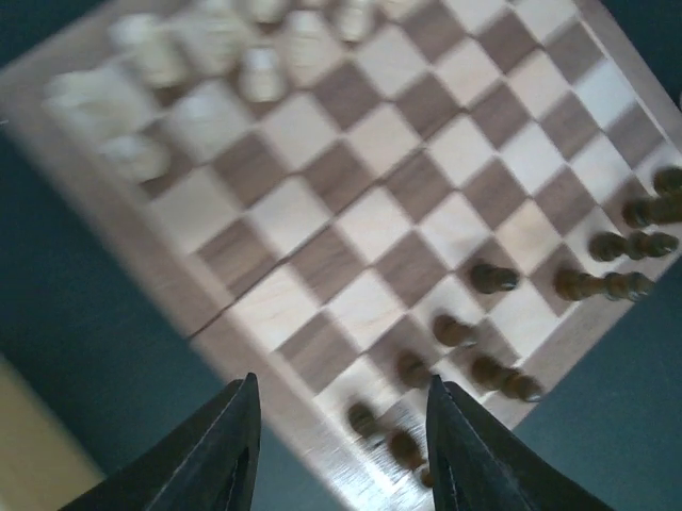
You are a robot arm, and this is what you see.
<question>What distance along the pointing axis separates the jaws from the dark-brown pawn at pixel (412, 372), in centimeters? Round it.</question>
<answer>approx. 9 cm</answer>
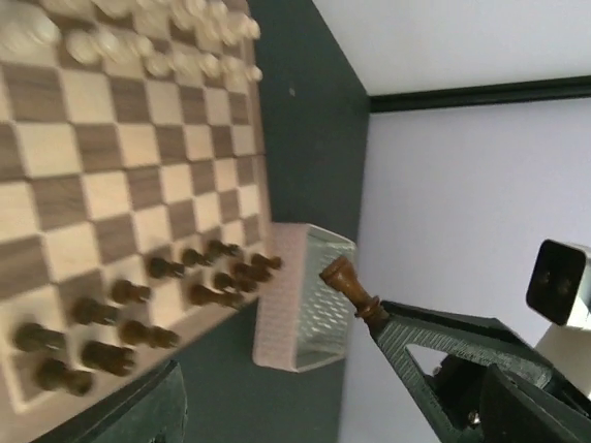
<question>What distance along the pointing axis separates the jaws from the dark pawn at pixel (54, 376), in centimeters? Round it.</question>
<answer>approx. 10 cm</answer>
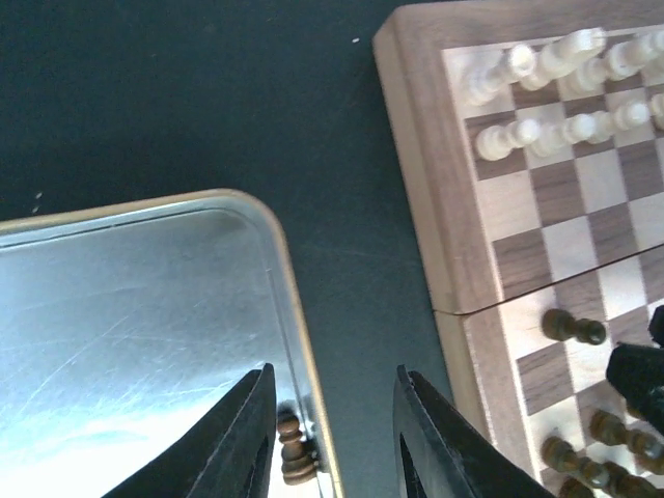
<question>What distance along the pointing axis separates the jaws from the dark-brown pawn at pixel (561, 326), in centimeters? Round it.</question>
<answer>approx. 9 cm</answer>
